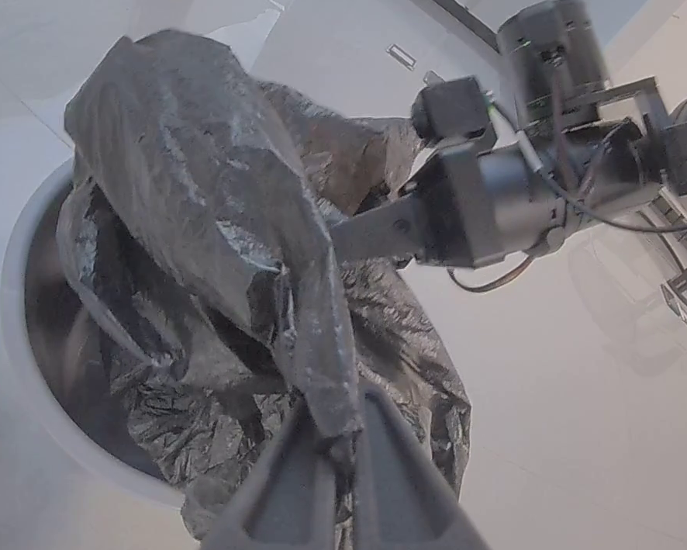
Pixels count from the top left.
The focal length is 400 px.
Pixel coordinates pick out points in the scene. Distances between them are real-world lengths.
the spot at pixel (70, 468) to the spot at pixel (464, 157) dist ... 15.5 inches
the spot at pixel (70, 468) observed depth ... 11.9 inches
estimated depth of the spot at pixel (534, 167) ... 7.1 inches
the spot at pixel (588, 204) behind the spot at pixel (464, 157) (depth) ... 1.2 inches
the spot at pixel (60, 463) distance from lens ... 11.8 inches
the spot at pixel (543, 48)–the spot at pixel (554, 240) distance ... 4.0 inches
the spot at pixel (60, 463) distance from the spot at pixel (534, 167) ... 16.6 inches
the spot at pixel (554, 240) range from camera ... 7.7 inches
